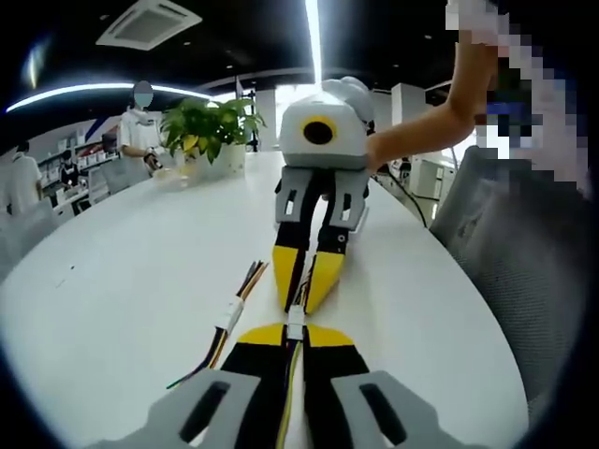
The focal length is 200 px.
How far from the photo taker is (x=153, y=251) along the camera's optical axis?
227mm

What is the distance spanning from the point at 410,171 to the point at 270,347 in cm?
398.7

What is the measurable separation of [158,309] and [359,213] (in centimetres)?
19.9

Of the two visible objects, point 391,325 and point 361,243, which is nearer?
point 391,325

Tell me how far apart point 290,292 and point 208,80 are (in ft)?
17.391

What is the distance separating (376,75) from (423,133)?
474.0 cm

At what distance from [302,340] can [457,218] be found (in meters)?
0.289

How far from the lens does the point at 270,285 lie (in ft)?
0.588

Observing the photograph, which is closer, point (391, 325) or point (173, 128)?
point (391, 325)

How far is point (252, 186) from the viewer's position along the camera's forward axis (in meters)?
0.518

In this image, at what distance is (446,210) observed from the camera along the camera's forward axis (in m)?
0.261

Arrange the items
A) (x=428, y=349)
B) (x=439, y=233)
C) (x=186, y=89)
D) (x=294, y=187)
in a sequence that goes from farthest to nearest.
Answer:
(x=186, y=89) → (x=439, y=233) → (x=294, y=187) → (x=428, y=349)

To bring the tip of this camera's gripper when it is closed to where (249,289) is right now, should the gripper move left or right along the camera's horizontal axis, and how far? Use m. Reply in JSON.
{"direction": "left", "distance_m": 0.042}

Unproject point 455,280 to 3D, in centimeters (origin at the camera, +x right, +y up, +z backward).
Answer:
(17.6, -5.4, -16.6)

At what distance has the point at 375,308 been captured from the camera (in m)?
0.149

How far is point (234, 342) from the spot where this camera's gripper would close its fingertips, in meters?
0.053

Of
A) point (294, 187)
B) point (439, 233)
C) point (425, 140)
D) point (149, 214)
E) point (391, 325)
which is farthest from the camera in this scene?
point (149, 214)

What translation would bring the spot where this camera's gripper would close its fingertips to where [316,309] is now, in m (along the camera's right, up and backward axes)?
(0.017, -0.013, -0.029)

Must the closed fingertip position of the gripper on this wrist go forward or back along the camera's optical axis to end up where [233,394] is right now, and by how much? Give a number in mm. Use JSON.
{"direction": "back", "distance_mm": 81}

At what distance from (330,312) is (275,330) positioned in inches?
2.64

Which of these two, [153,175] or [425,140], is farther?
[153,175]

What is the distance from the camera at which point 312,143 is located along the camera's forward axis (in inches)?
5.90

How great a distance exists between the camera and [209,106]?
1.722ft

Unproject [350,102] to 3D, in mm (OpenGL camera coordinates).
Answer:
(43, 109, -137)

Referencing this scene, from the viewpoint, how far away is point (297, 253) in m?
0.148

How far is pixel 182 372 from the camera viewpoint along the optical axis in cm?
9.1

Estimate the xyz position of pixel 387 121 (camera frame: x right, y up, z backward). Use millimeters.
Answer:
(2201, 2767, -4026)
